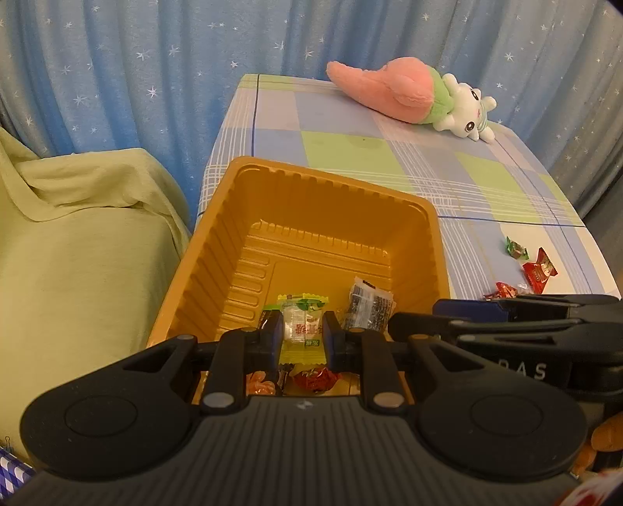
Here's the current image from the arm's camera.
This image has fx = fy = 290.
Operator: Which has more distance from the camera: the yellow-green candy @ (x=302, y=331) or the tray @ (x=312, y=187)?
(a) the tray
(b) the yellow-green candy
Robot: (a)
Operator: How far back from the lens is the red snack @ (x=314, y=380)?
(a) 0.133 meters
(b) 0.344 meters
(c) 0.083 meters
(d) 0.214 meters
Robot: (d)
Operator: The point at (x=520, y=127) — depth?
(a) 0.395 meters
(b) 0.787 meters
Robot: (b)
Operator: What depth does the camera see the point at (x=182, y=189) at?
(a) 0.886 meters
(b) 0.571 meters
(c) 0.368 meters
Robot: (a)
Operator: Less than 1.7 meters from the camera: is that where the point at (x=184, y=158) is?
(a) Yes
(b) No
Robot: (a)
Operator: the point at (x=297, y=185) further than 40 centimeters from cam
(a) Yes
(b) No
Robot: (b)
